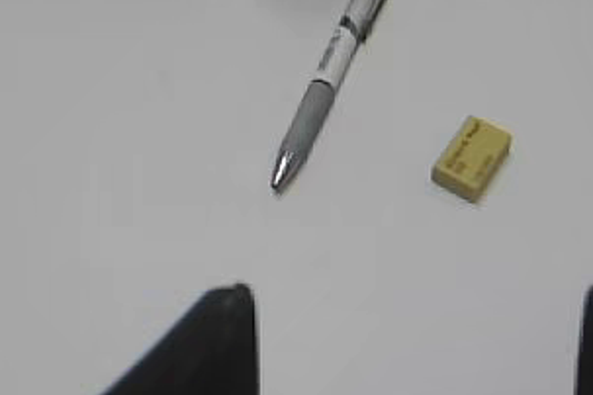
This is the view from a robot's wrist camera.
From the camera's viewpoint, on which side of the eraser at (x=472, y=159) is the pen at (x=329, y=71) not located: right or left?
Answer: right
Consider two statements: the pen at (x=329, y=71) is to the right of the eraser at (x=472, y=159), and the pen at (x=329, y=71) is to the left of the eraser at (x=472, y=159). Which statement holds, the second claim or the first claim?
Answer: the second claim
